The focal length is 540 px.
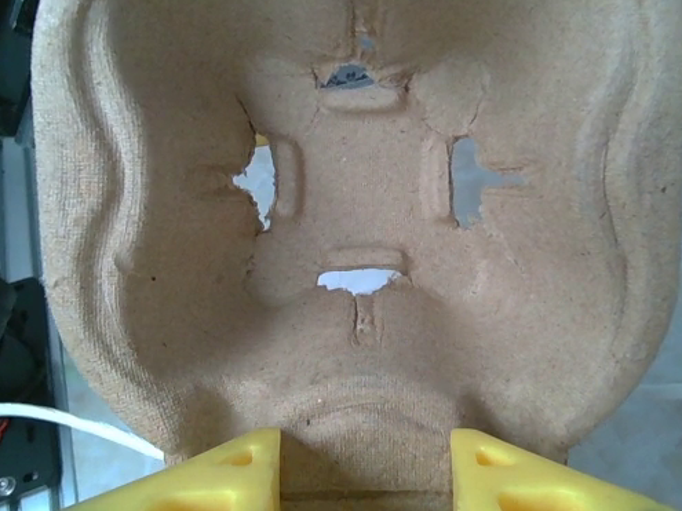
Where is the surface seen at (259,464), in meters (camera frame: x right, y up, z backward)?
(-0.012, -0.030, -0.078)

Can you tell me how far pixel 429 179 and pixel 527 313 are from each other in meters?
0.034

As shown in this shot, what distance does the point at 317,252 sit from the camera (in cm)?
11.6

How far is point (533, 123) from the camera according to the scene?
3.84 inches

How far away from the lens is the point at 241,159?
0.110 metres

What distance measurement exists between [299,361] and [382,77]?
0.058 meters

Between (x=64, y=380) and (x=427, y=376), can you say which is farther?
(x=64, y=380)

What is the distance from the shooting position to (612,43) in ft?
0.273

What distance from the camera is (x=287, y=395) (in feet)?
0.306

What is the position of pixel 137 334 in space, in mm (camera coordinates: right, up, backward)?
(-34, -13, -91)

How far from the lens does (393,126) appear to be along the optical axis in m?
0.112

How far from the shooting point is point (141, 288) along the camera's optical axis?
92 mm

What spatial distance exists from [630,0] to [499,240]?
0.048 m

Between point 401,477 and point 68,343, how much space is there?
0.058 meters

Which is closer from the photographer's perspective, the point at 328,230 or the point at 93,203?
the point at 93,203

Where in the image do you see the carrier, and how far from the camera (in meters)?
[364,194], 0.115 meters

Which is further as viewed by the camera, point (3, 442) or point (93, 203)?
point (3, 442)

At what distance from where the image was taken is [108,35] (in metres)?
0.085
